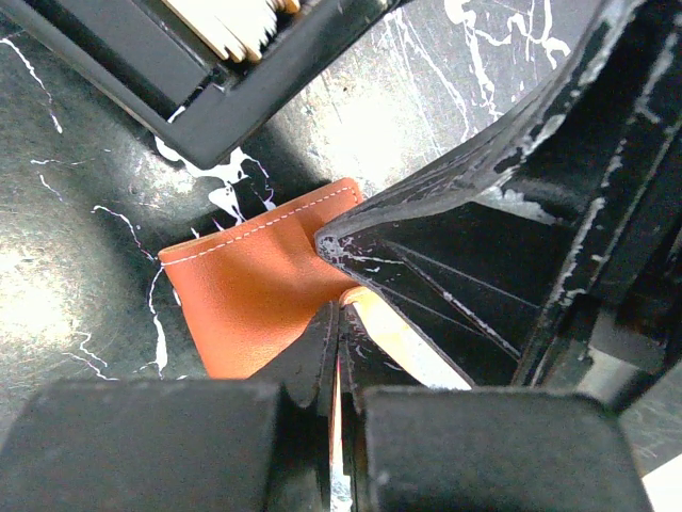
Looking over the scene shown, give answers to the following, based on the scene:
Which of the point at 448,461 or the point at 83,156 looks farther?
the point at 83,156

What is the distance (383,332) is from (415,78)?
0.11 m

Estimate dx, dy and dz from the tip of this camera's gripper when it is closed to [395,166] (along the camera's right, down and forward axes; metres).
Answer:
(0.025, -0.059, 0.028)

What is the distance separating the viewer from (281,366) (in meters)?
0.09

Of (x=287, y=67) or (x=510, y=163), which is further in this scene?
(x=287, y=67)

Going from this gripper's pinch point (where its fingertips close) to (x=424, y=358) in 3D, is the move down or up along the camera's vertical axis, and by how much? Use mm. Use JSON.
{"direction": "down", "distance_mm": 30}

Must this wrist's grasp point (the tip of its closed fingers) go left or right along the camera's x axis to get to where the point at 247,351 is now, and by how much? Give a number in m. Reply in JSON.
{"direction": "left", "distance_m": 0.030}

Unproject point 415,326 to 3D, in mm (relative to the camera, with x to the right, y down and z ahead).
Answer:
(22, 21, 128)

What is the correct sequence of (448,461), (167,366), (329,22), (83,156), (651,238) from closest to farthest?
(448,461) → (651,238) → (329,22) → (83,156) → (167,366)

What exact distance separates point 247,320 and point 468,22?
6.19 inches

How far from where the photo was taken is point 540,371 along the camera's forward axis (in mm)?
85

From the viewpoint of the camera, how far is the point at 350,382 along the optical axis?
79 millimetres

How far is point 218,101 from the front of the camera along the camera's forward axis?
0.10m

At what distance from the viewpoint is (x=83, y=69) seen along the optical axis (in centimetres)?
9.4

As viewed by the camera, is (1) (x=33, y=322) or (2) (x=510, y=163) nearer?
(2) (x=510, y=163)

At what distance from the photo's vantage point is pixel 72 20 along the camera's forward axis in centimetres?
8.8

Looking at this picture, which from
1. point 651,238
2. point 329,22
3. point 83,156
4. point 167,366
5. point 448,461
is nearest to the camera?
point 448,461

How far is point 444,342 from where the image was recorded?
0.397ft

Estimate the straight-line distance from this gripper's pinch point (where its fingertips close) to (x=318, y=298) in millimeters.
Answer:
9

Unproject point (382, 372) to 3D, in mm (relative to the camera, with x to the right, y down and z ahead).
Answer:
(8, 23, 85)

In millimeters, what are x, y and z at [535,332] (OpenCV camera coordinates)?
(38, 14, 81)

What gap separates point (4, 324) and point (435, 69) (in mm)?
181

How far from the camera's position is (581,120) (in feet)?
0.20

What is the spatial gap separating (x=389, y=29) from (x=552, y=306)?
0.445ft

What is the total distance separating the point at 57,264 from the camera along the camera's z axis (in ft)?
0.41

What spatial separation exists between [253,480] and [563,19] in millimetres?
254
